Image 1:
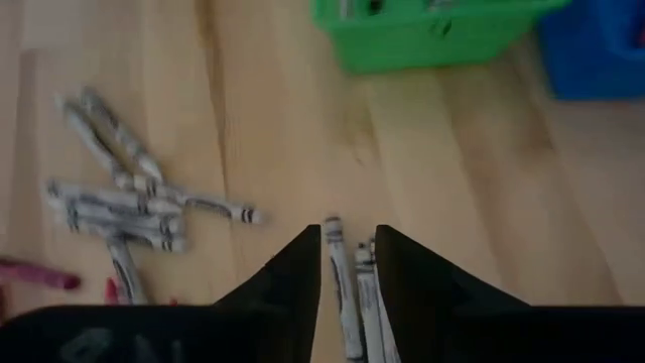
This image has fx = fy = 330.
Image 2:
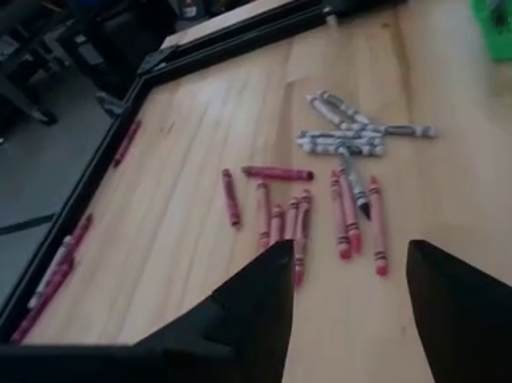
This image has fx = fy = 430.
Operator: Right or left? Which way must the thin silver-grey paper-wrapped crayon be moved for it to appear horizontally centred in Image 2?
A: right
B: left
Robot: B
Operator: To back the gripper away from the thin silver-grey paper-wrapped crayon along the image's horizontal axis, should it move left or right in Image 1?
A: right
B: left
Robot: A
